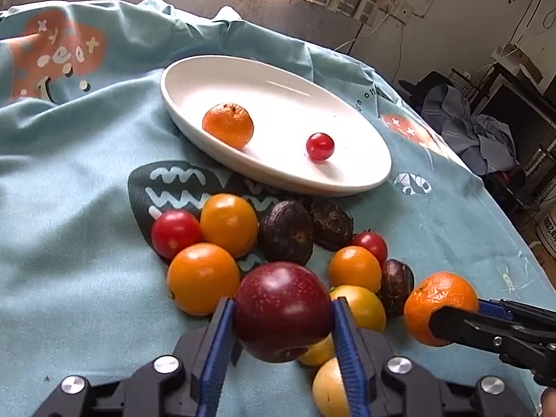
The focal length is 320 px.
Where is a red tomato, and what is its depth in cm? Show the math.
Position in the image: (176, 230)
Endpoints: (152, 245), (196, 218)
Size in pixels = sqrt((196 - 152)^2 + (245 - 218)^2) = 52 px
Real size: about 3.0 cm
Distance from the camera = focal length * real size / size in pixels = 320 * 3.0 / 52 = 18.5 cm
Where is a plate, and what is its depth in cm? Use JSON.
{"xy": [288, 108], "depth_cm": 38.2}
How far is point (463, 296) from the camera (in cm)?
15.2
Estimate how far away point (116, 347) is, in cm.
13.4
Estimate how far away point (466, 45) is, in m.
1.209
